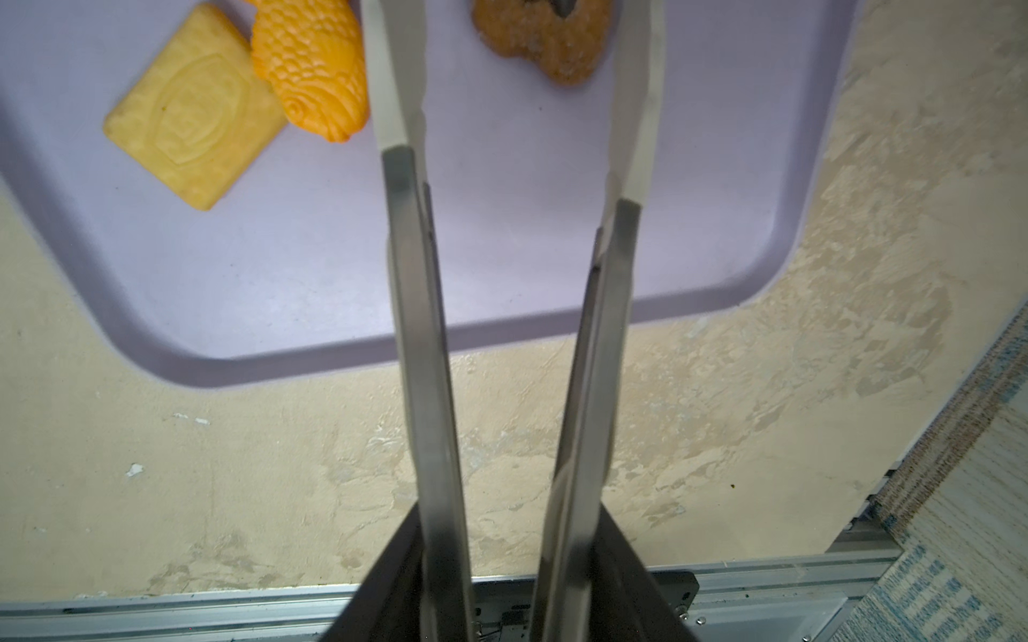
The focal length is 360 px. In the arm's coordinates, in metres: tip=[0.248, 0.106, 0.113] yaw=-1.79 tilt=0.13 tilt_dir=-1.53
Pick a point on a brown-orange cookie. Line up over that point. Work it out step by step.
Brown-orange cookie: at (522, 30)
Where the gripper would land: (486, 341)
Gap right in the image ≈ 0.014 m
Gap up in the image ≈ 0.119 m
Image right, in the arm's axes = (cos(yaw), sin(yaw)) = (cos(-1.79), sin(-1.79)) = (-0.217, -0.976)
Image up, in the arm's axes = (-sin(yaw), cos(yaw)) = (0.976, -0.217)
Move = gap right × image right + gap up × image up = 0.014 × (-0.217, -0.976) + 0.119 × (0.976, -0.217) = (0.113, -0.039) m
Goal = tip + move = (0.248, 0.106) + (0.113, -0.039) = (0.361, 0.067) m
Length of the move = √(0.113² + (-0.039)²) = 0.120 m
Lined up to begin with (within 0.02 m)? 0.120 ≥ 0.02, so no
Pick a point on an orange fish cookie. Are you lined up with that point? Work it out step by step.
Orange fish cookie: at (308, 45)
Where the gripper would land: (486, 341)
Gap right in the image ≈ -0.056 m
Gap up in the image ≈ 0.113 m
Image right, in the arm's axes = (cos(yaw), sin(yaw)) = (cos(-1.79), sin(-1.79)) = (-0.217, -0.976)
Image up, in the arm's axes = (-sin(yaw), cos(yaw)) = (0.976, -0.217)
Move = gap right × image right + gap up × image up = -0.056 × (-0.217, -0.976) + 0.113 × (0.976, -0.217) = (0.122, 0.030) m
Goal = tip + move = (0.248, 0.106) + (0.122, 0.030) = (0.370, 0.136) m
Length of the move = √(0.122² + 0.030²) = 0.126 m
Lined up (within 0.02 m)? 0.126 ≥ 0.02, so no
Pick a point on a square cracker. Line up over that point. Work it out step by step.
Square cracker: at (198, 116)
Where the gripper would land: (486, 341)
Gap right in the image ≈ -0.101 m
Gap up in the image ≈ 0.093 m
Image right, in the arm's axes = (cos(yaw), sin(yaw)) = (cos(-1.79), sin(-1.79)) = (-0.217, -0.976)
Image up, in the arm's axes = (-sin(yaw), cos(yaw)) = (0.976, -0.217)
Move = gap right × image right + gap up × image up = -0.101 × (-0.217, -0.976) + 0.093 × (0.976, -0.217) = (0.113, 0.078) m
Goal = tip + move = (0.248, 0.106) + (0.113, 0.078) = (0.361, 0.184) m
Length of the move = √(0.113² + 0.078²) = 0.137 m
Lined up to begin with (within 0.02 m)? 0.137 ≥ 0.02, so no
